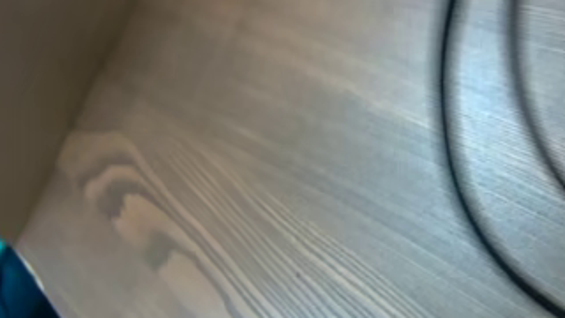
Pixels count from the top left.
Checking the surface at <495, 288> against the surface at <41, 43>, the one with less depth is the surface at <495, 288>.
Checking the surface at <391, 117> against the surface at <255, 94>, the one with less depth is the surface at <391, 117>.
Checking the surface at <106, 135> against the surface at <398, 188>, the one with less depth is the surface at <398, 188>.
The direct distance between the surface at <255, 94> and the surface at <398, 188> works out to 22.6 centimeters.
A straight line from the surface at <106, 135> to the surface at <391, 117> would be 46.1 centimeters long.
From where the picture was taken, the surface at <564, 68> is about 40.6 centimeters away.
